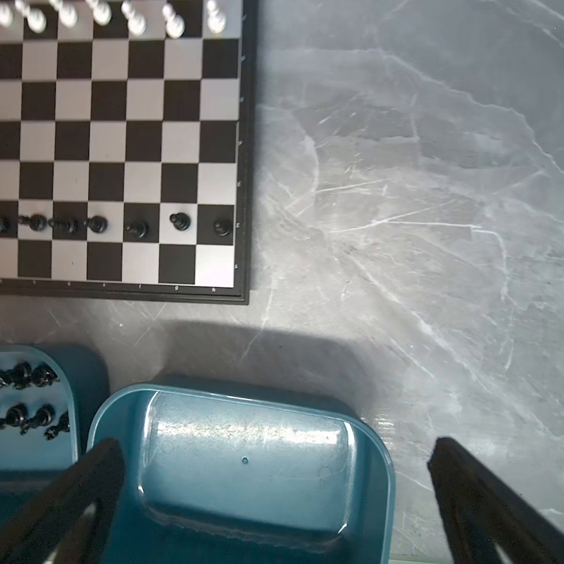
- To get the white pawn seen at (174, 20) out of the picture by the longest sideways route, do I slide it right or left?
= right
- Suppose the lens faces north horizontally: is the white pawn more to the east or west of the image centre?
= west
